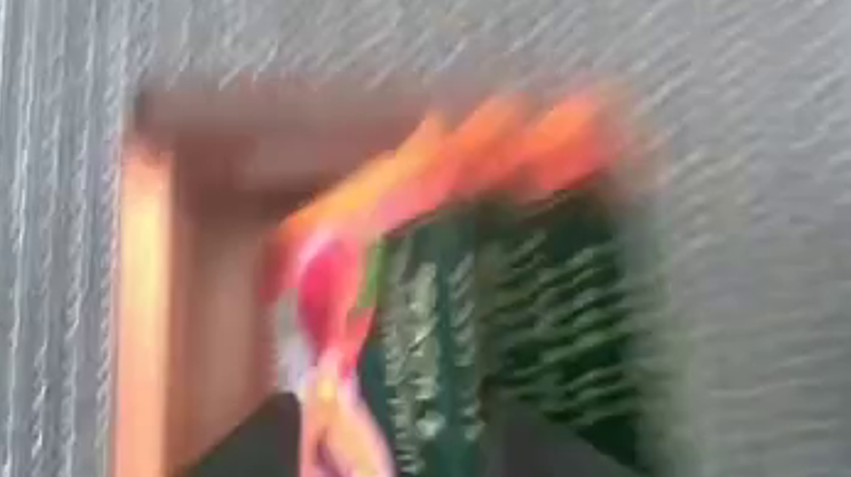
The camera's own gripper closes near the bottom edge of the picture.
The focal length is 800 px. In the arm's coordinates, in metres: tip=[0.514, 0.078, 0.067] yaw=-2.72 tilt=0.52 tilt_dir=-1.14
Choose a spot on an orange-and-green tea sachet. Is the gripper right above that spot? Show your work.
Orange-and-green tea sachet: at (453, 367)
Where the gripper would land: (382, 455)
Gap right in the image: about 0.010 m
Gap up in the image: about 0.013 m
Image right, in the arm's axes = (cos(yaw), sin(yaw)) = (cos(-2.72), sin(-2.72)) = (-0.912, -0.409)
Image up, in the arm's axes = (-sin(yaw), cos(yaw)) = (0.409, -0.912)
Move = gap right * image right + gap up * image up = 0.010 * (-0.912, -0.409) + 0.013 * (0.409, -0.912) = (-0.004, -0.016) m
New position = tip + move = (0.514, 0.078) + (-0.004, -0.016) = (0.510, 0.062) m
Length of the move = sqrt((-0.004)^2 + (-0.016)^2) = 0.016 m
Lined up (within 0.02 m)? 0.016 < 0.02, so yes
